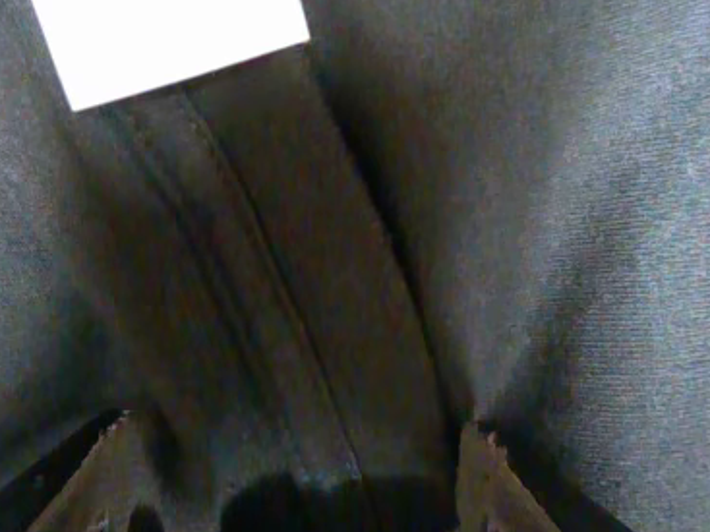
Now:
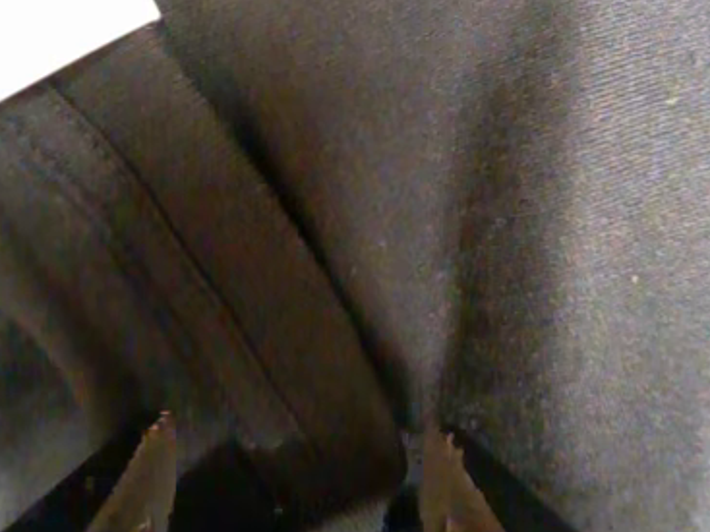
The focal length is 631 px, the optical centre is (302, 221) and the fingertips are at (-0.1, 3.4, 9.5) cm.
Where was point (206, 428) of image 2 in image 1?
[261, 452]
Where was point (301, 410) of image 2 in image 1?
[362, 449]
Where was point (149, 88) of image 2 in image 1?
[283, 108]
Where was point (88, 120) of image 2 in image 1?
[209, 128]
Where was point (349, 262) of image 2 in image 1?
[446, 312]
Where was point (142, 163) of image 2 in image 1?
[254, 180]
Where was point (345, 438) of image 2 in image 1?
[401, 482]
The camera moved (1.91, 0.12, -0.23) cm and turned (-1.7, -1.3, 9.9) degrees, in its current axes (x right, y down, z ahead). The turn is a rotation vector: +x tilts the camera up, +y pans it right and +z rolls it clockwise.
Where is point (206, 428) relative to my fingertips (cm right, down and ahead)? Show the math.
Match in image 1: (261, 452)
Lens distortion: small
Corrected for the turn = (261, 452) rotated by (1.7, 1.3, -9.9) degrees = (314, 433)
Disparity in x = 314 − 206 = 108 px
Pixels from centre = 314 − 302 = 12 px
Depth = (focal length × move right − pixels from centre × move ahead) ÷ disparity = (631 × 1.91 − 12 × (-0.23)) ÷ 108 = (1205.21 − (-2.76)) ÷ 108 = 1207.97 ÷ 108 = 11.2 cm
Right of the camera = (x − centre x) × depth ÷ focal length = (206 − 302) × 11.2 ÷ 631 = -1.7 cm
Down from the camera = (y − centre y) × depth ÷ focal length = (428 − 221) × 11.2 ÷ 631 = 3.7 cm
Offset = (right, down, depth) − fingertips = (-1.7, 3.7, 11.2) − (-0.1, 3.4, 9.5) = (-1.6, 0.3, 1.7) cm
If I closed now, would that point be between the fingertips? maybe
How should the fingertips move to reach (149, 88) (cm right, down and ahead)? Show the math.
Match in image 1: (283, 108)
Lens distortion: small
Corrected for the turn = (283, 108) rotated by (1.7, 1.3, -9.9) degrees = (276, 93)
Disparity in x = 276 − 149 = 127 px
Pixels from centre = 276 − 302 = -26 px
Depth = (focal length × move right − pixels from centre × move ahead) ÷ disparity = (631 × 1.91 − (-26) × (-0.23)) ÷ 127 = (1205.21 − 5.98) ÷ 127 = 1199.23 ÷ 127 = 9.4 cm
Right of the camera = (x − centre x) × depth ÷ focal length = (149 − 302) × 9.4 ÷ 631 = -2.3 cm
Down from the camera = (y − centre y) × depth ÷ focal length = (88 − 221) × 9.4 ÷ 631 = -2.0 cm
Offset = (right, down, depth) − fingertips = (-2.3, -2.0, 9.4) − (-0.1, 3.4, 9.5) = (-2.2, -5.4, -0.1) cm
If I closed now, would that point be between the fingertips? no
